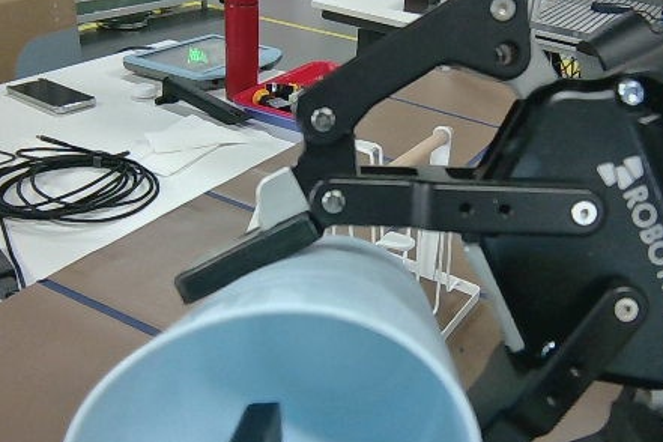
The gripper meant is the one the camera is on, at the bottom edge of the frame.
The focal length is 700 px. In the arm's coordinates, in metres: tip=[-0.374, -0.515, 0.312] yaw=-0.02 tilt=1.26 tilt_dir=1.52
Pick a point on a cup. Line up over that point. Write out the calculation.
Cup: pixel (328, 334)
Spot straight below the gripper: below the picture
Gap right in the picture ~ -0.032 m
Gap up in the picture ~ 0.037 m
Picture right, in the arm's axes = (cos(yaw), sin(yaw)) = (cos(-0.02), sin(-0.02)) = (1.000, -0.020)
Picture up, in the arm's axes = (-sin(yaw), cos(yaw)) = (0.020, 1.000)
Move = gap right * picture right + gap up * picture up = -0.032 * (1.000, -0.020) + 0.037 * (0.020, 1.000) = (-0.031, 0.038) m
Target = tip + move = (-0.374, -0.515) + (-0.031, 0.038) = (-0.405, -0.477) m
Length of the move = sqrt((-0.031)**2 + 0.038**2) = 0.049 m
Lined up before the move (within 0.02 m)? 0.049 >= 0.02, so no
